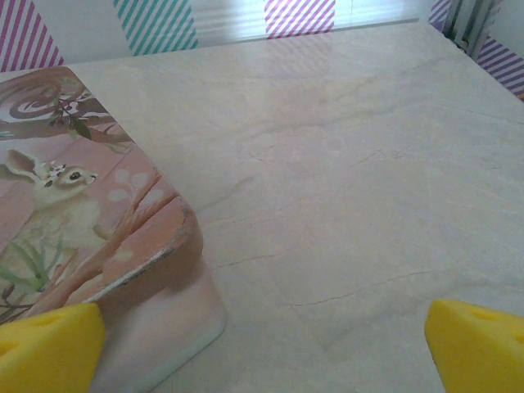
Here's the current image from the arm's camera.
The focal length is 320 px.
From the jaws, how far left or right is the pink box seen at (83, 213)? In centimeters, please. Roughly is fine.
left by 6 cm
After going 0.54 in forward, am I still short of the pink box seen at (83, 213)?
yes
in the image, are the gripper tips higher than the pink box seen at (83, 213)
no
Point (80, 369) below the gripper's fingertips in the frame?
yes
